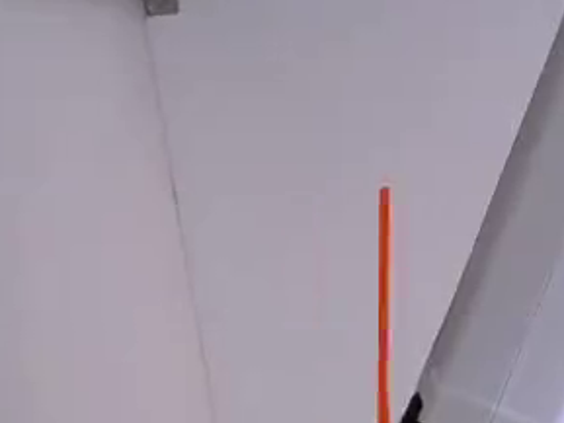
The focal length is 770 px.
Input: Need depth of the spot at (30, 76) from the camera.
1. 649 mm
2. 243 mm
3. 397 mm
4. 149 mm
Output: 1
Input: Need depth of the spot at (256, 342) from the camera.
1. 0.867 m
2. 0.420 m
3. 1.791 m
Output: 1
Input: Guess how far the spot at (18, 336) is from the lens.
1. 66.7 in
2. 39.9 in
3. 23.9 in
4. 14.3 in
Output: 3
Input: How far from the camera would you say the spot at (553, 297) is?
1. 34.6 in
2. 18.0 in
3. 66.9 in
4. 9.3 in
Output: 4
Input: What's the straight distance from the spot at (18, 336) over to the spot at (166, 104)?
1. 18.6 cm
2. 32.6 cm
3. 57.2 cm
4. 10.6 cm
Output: 2
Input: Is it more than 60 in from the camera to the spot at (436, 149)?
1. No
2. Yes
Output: 1
